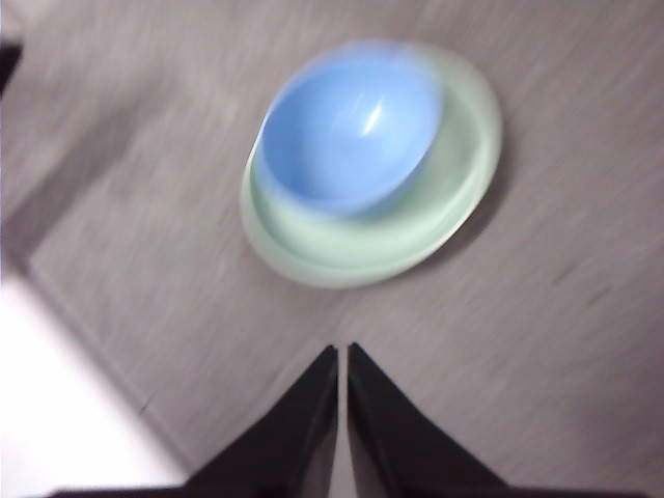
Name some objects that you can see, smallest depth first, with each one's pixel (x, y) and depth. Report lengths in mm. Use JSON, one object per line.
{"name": "light green plate", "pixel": [458, 169], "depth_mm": 361}
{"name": "blue bowl", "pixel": [344, 136], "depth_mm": 399}

